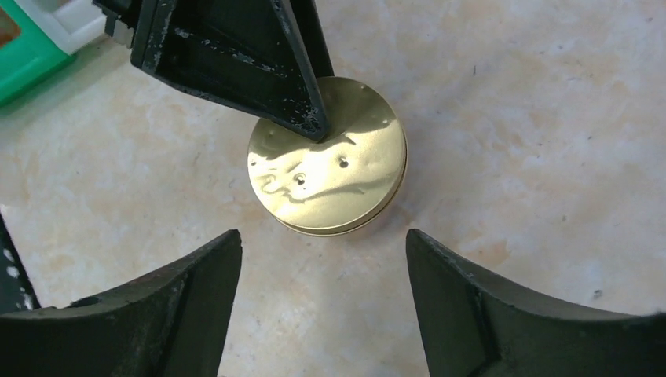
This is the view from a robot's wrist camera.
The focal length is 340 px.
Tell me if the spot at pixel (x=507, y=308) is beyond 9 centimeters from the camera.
No.
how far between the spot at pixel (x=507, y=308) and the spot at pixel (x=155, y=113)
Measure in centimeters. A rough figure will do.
30 centimeters.
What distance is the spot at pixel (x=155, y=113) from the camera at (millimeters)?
286 millimeters.
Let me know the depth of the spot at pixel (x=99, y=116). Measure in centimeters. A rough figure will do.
30 centimeters.
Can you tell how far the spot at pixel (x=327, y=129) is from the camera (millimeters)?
168 millimeters.
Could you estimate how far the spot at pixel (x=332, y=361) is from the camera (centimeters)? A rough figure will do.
21 centimeters.
